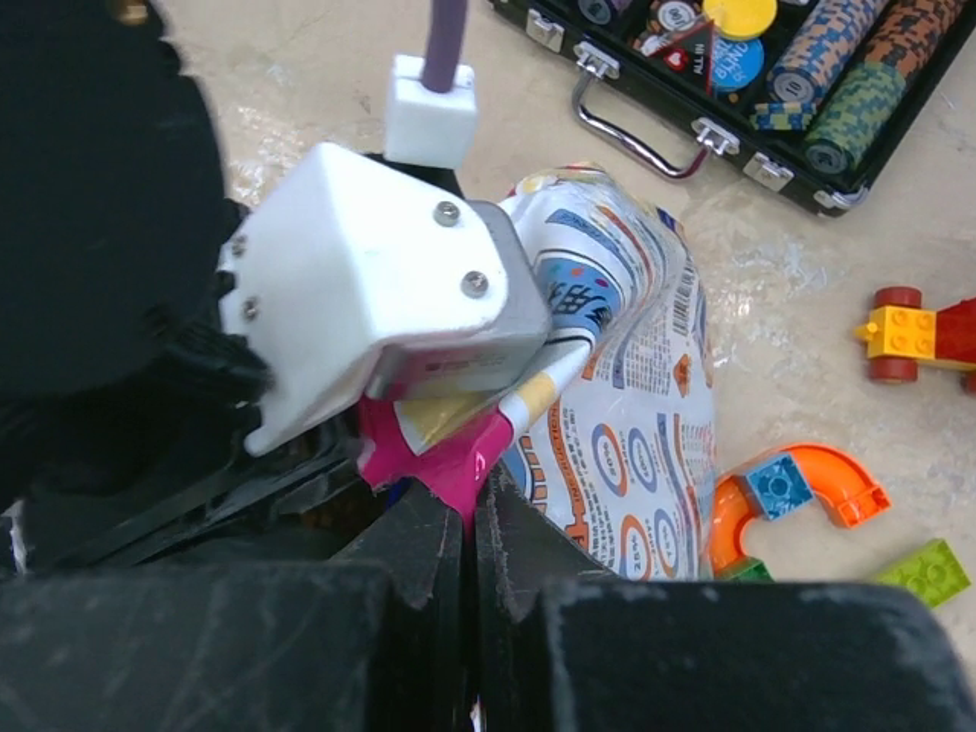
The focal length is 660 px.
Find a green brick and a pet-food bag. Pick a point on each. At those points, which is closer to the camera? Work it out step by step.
Green brick: pixel (926, 572), depth ≈ 40.8 cm
Pet-food bag: pixel (598, 430), depth ≈ 17.9 cm
Compare the depths: 17.9 < 40.8
Closer to the camera: pet-food bag
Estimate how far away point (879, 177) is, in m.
0.465
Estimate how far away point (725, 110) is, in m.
0.428
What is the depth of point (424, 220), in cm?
13.8
